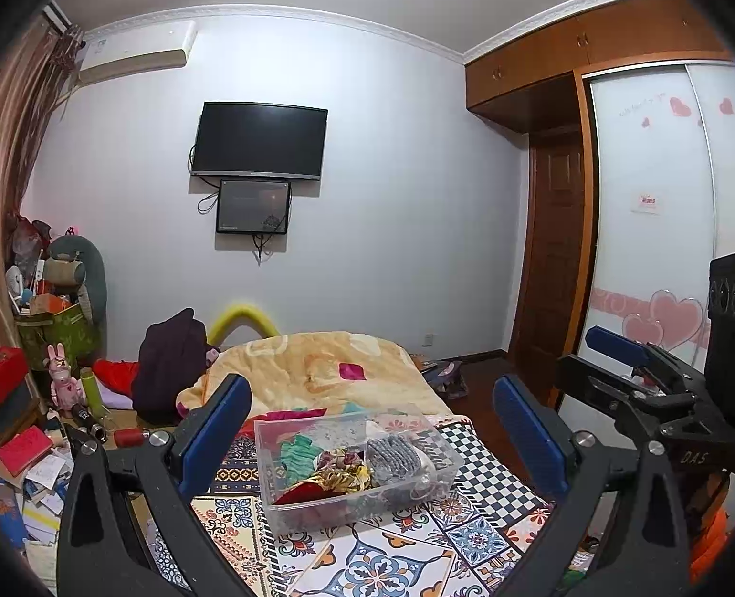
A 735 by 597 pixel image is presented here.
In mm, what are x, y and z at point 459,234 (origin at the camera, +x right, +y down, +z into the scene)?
(672, -469, 2031)

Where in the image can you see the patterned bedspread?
(373, 567)

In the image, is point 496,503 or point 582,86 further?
point 582,86

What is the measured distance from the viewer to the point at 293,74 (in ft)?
4.431

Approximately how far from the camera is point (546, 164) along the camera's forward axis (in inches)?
75.42

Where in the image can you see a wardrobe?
[659, 200]

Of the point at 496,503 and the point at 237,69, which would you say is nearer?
the point at 496,503

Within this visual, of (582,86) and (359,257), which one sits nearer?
(582,86)

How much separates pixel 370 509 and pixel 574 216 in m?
2.273

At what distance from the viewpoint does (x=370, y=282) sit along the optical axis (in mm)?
1856

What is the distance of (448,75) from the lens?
170.9cm

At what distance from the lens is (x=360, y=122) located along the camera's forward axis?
158.5 centimetres

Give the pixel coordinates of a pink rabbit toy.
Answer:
(63, 381)

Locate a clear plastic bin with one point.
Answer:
[273,443]

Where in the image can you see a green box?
[58, 333]

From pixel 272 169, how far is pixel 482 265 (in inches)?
65.82

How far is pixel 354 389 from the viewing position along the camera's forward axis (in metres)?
0.808

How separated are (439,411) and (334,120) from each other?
1629 mm

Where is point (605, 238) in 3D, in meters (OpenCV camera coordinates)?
(1.140, -0.283, 1.039)

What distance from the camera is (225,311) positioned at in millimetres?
1557

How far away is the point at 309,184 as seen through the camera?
1575 millimetres

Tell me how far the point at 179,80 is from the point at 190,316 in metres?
1.423

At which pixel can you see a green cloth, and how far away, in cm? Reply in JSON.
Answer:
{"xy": [297, 455], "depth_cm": 33.7}
